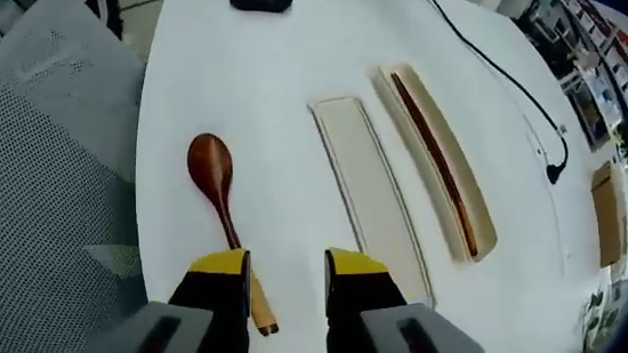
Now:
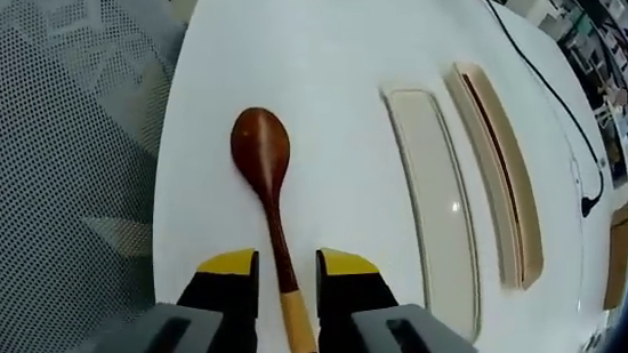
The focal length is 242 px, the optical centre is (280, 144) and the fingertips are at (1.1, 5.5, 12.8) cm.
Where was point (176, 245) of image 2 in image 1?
[156, 257]
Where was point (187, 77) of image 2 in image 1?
[151, 109]
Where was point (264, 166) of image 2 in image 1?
[215, 181]
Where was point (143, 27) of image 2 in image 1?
[109, 70]
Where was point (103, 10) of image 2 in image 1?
[74, 60]
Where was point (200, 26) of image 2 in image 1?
[156, 65]
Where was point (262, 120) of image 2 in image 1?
[212, 143]
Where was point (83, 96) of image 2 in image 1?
[67, 137]
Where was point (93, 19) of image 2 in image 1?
[67, 69]
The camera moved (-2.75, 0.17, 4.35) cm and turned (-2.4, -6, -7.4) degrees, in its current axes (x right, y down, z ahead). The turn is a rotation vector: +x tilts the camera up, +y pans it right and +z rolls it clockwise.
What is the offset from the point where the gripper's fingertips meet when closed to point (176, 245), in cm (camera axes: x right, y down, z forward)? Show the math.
Match in image 1: (156, 257)
Lens distortion: too large to triangulate
Depth by eye ≈ 14.1 cm
Right of the camera ≈ -7.0 cm
Down from the camera ≈ 6.7 cm
Offset = (right, down, depth) - fingertips = (-7.0, 6.7, 14.1) - (1.1, 5.5, 12.8) = (-8.1, 1.2, 1.3) cm
Between the fingers? no
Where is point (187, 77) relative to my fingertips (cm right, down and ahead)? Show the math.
Match in image 1: (151, 109)
Lens distortion: too large to triangulate
Depth by eye ≈ 20.0 cm
Right of the camera ≈ -8.4 cm
Down from the camera ≈ -6.0 cm
Offset = (right, down, depth) - fingertips = (-8.4, -6.0, 20.0) - (1.1, 5.5, 12.8) = (-9.5, -11.5, 7.2) cm
Between the fingers? no
